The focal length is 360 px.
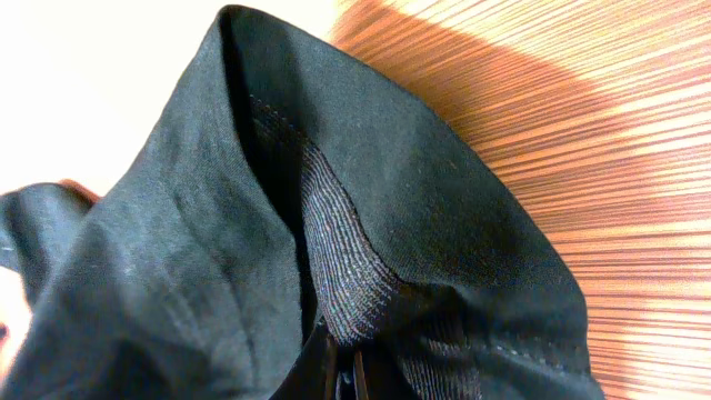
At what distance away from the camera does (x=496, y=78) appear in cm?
9.0

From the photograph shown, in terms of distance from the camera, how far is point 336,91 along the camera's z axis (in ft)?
0.369

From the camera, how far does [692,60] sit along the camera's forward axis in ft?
0.228

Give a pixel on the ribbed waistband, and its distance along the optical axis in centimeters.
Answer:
(332,261), 10.6 centimeters

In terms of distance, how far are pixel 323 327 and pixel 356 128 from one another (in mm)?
59

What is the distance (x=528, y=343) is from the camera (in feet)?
0.315

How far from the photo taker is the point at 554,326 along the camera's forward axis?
0.299ft

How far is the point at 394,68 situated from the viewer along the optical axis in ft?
0.348

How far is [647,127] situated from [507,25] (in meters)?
0.038

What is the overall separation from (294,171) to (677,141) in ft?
0.324

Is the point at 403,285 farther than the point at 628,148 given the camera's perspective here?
Yes

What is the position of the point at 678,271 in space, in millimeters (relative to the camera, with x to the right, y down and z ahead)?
(69, 15, 76)

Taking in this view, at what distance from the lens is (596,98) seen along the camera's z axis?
0.260 feet

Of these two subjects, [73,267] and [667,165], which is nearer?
[667,165]

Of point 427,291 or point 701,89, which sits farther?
point 427,291

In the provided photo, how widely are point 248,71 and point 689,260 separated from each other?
0.418 feet

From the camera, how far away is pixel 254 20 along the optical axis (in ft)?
0.387

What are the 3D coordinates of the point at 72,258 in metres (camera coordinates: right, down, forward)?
(-0.157, 0.033, 0.200)
